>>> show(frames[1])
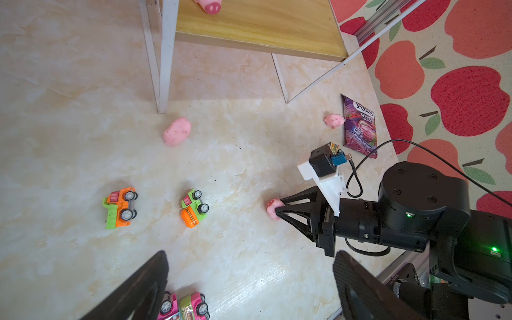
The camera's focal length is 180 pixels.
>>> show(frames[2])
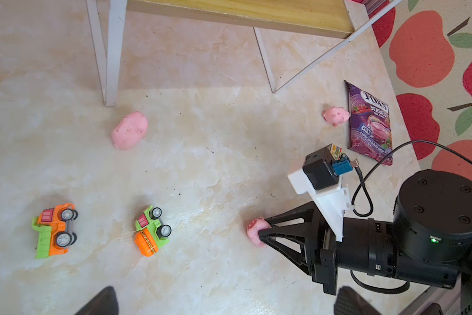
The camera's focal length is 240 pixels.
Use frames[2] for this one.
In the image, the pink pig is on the left.
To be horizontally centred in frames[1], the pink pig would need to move right.
